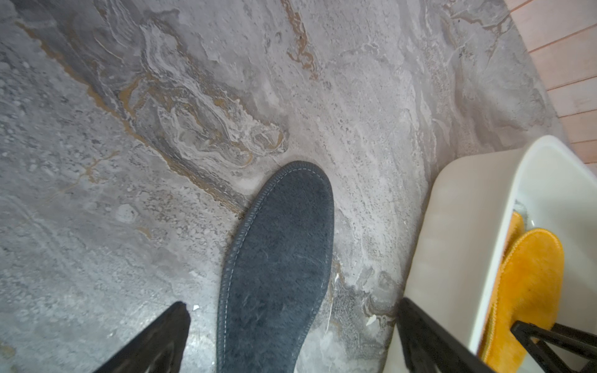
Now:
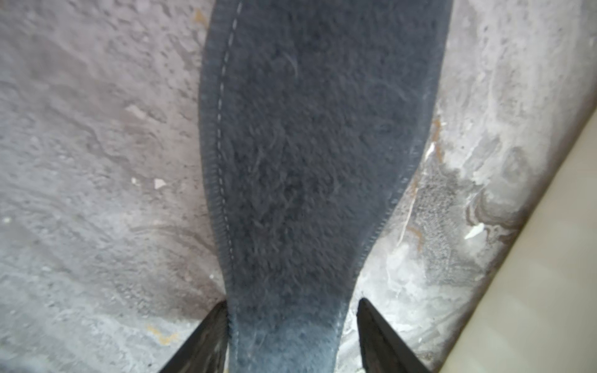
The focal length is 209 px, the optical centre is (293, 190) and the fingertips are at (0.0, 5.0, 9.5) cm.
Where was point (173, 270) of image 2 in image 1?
[191, 360]
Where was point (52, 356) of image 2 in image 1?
out of view
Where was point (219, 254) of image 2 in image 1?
[219, 347]
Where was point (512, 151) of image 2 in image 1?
[381, 273]
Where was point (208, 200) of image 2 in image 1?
[219, 317]
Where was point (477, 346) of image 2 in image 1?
out of view
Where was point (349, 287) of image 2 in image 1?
[290, 368]
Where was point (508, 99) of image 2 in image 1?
[372, 249]
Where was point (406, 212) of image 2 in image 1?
[328, 311]
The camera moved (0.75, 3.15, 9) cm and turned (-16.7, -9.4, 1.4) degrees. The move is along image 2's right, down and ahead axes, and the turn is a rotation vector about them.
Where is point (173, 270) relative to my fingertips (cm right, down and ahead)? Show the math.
Match in image 1: (191, 360)
Lens distortion: small
Without the rotation = (191, 360) rotated by (16.7, 9.4, -1.4) degrees = (246, 272)
Shift in x = 246 - 173 = 73 px
Pixels from centre = 246 - 293 = -47 px
Depth = (focal length * move right - pixels from centre * move ahead) / shift = (209 * 0.75 - (-47) * 9) / 73 = (156.75 - (-423)) / 73 = 579.75 / 73 = 7.9 cm
Right of the camera ~ -4.6 cm
Down from the camera ~ 2.8 cm
From the fingertips = (right, down, depth) - fingertips = (-4.6, 2.8, 7.9) - (0.0, 5.0, 9.5) = (-4.6, -2.2, -1.6) cm
Is that point where the fingertips would close? no
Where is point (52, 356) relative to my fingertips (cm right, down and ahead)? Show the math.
Match in image 1: out of view, so can't triangulate
Estimated depth ~ 8.4 cm
Right of the camera ~ -9.8 cm
Down from the camera ~ 6.3 cm
From the fingertips = (right, down, depth) - fingertips = (-9.8, 6.3, 8.4) - (0.0, 5.0, 9.5) = (-9.8, 1.3, -1.1) cm
Is that point where the fingertips would close? no
